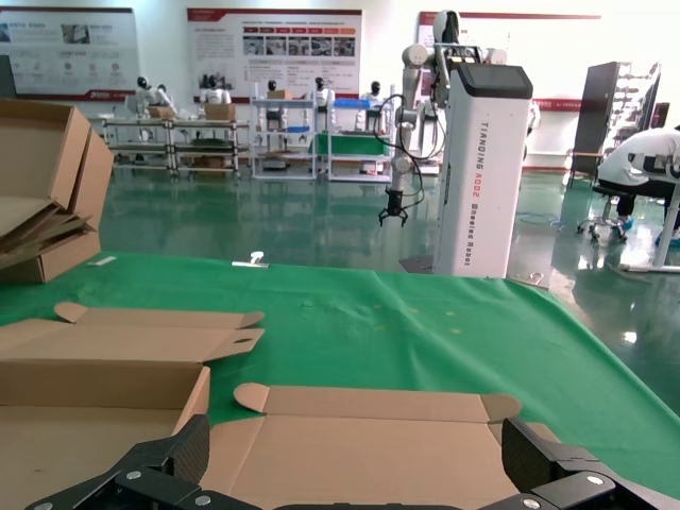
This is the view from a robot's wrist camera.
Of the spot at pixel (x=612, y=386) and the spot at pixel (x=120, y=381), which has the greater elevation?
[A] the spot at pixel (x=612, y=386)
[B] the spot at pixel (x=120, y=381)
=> B
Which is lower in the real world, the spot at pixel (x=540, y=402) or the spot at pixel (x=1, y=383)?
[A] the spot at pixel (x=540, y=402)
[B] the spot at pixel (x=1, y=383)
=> A
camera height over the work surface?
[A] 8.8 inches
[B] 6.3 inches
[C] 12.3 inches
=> C
